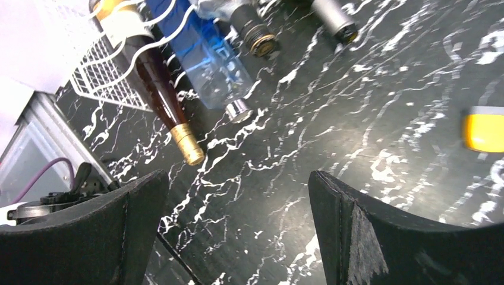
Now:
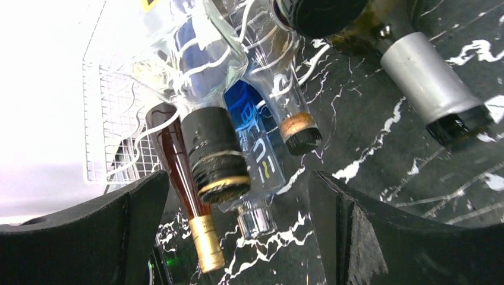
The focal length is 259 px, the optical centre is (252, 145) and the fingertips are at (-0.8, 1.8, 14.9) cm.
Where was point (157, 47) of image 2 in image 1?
out of view
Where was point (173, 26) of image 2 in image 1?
out of view
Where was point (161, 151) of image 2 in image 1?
[137, 77]
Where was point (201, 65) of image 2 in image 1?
out of view
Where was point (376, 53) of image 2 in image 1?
[308, 1]
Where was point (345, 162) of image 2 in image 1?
[287, 71]
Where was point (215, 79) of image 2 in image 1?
out of view
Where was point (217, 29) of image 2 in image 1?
out of view
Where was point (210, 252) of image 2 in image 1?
[192, 149]
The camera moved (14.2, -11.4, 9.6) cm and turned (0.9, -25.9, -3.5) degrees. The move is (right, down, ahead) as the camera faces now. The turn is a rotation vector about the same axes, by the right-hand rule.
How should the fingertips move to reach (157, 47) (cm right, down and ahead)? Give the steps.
Match in image 1: out of view, so can't triangulate
Depth by eye ≈ 15.0 cm
Right of the camera = (x - centre x) * depth / focal length = (157 - 252) * 15.0 / 259 = -5.5 cm
Down from the camera = (y - centre y) * depth / focal length = (47 - 145) * 15.0 / 259 = -5.7 cm
Offset = (right, down, depth) - fingertips = (-5.5, -5.7, 15.0) - (-0.8, 1.8, 14.9) = (-4.7, -7.5, 0.1) cm
If I closed now, would that point be between the fingertips? no
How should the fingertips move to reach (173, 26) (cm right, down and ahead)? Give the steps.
Match in image 1: out of view, so can't triangulate
Depth by eye ≈ 14.7 cm
Right of the camera = (x - centre x) * depth / focal length = (173 - 252) * 14.7 / 259 = -4.5 cm
Down from the camera = (y - centre y) * depth / focal length = (26 - 145) * 14.7 / 259 = -6.8 cm
Offset = (right, down, depth) - fingertips = (-4.5, -6.8, 14.7) - (-0.8, 1.8, 14.9) = (-3.7, -8.6, -0.2) cm
If I closed now, would that point be between the fingertips? no
